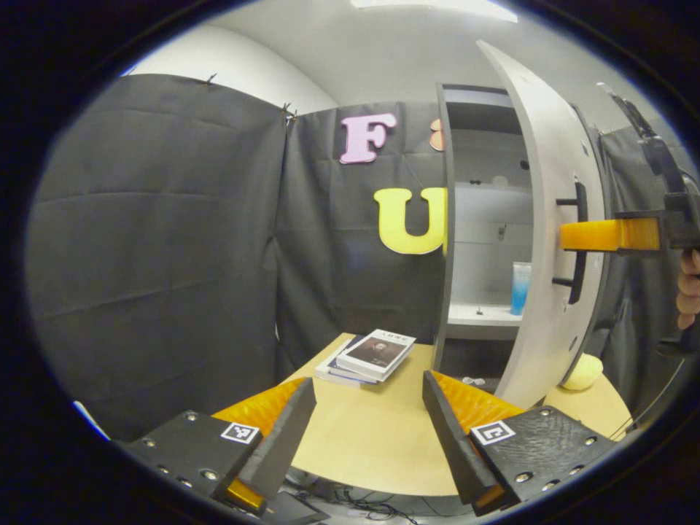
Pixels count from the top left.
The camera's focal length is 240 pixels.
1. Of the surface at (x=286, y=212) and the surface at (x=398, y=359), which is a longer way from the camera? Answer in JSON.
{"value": "surface at (x=286, y=212)"}
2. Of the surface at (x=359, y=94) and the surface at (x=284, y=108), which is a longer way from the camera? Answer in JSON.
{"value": "surface at (x=359, y=94)"}
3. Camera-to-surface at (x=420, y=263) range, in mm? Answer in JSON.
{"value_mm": 963}
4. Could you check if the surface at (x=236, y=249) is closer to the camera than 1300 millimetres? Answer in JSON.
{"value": true}
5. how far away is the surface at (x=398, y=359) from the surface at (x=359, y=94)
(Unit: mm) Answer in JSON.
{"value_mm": 3154}
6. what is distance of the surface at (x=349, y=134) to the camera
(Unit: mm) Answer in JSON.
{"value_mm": 1067}
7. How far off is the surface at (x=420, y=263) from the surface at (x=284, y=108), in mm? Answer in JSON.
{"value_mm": 1371}
